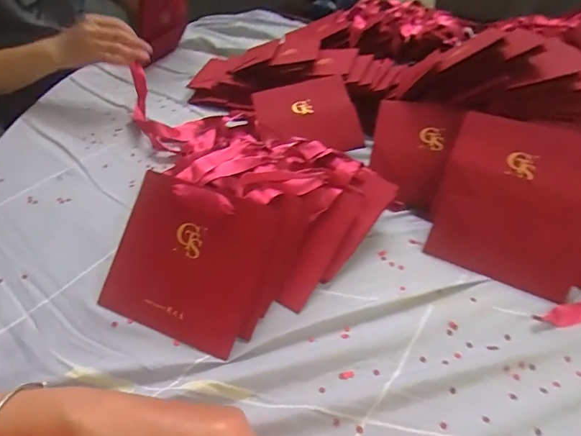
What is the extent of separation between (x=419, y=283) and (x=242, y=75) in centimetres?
45.6

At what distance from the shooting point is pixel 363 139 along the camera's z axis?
0.603 meters

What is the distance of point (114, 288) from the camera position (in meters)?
0.373

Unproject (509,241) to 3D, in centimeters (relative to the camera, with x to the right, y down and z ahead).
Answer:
(23.2, 2.5, 45.6)

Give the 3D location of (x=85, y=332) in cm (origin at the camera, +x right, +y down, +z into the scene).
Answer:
(-18.6, 10.4, 35.0)

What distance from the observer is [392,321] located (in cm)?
38.9

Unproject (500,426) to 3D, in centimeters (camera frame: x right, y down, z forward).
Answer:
(16.1, 16.1, 33.0)

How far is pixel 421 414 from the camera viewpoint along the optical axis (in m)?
0.328

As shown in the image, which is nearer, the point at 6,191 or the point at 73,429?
the point at 73,429

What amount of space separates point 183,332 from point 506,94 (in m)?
0.470

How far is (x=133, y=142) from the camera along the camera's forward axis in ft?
1.865

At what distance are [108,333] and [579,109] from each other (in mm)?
577

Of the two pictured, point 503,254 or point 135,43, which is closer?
point 503,254

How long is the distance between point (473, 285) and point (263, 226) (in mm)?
239

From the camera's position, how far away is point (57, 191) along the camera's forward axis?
482 mm

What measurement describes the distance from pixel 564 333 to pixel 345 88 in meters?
0.419

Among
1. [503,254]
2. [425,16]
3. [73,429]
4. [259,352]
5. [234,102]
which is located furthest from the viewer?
[425,16]

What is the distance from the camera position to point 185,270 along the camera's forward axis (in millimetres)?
359

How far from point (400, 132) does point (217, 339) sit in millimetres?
351

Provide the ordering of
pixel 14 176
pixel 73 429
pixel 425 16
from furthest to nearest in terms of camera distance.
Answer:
pixel 425 16
pixel 14 176
pixel 73 429

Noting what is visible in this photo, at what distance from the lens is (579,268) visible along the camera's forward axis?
0.440 meters

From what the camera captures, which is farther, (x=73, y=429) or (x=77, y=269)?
(x=77, y=269)

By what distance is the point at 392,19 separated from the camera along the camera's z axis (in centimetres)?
92.6
